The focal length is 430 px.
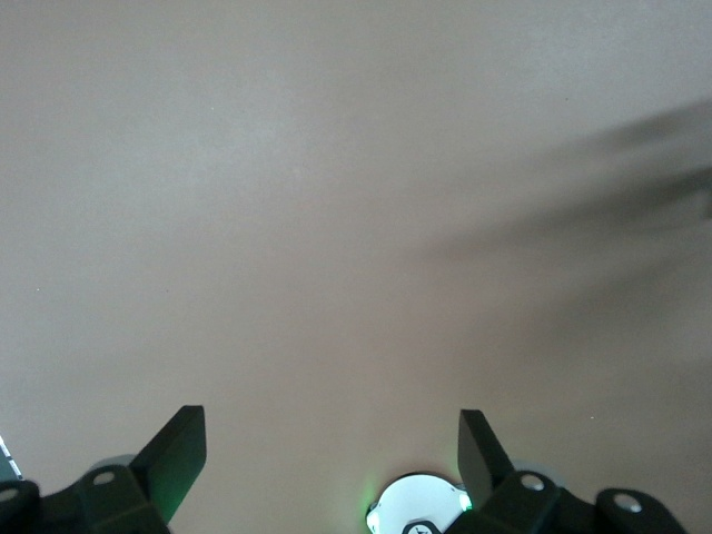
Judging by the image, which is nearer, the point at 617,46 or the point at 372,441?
the point at 617,46

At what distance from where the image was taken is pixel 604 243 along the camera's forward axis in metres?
0.601

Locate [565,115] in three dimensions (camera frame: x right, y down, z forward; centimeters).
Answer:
(26.9, -20.5, 55.9)

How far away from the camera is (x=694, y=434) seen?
0.676 metres

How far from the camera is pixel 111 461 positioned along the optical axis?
71.8cm

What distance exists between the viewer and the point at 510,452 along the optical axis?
0.693 m

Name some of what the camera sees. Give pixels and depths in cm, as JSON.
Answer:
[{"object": "table", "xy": [332, 439], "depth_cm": 69.6}]

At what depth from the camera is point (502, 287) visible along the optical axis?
0.623 metres

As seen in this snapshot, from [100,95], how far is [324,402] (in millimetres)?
538

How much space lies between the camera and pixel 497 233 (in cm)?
60.3

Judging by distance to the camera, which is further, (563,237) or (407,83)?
(563,237)

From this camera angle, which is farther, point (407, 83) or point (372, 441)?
point (372, 441)

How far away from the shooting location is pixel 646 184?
0.579 m

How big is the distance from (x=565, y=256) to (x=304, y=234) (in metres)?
0.371

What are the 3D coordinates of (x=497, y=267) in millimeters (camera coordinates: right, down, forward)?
(197, -6, 615)

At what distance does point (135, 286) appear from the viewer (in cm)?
63.6

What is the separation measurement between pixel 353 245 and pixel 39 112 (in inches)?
18.05

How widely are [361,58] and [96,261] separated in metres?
0.473
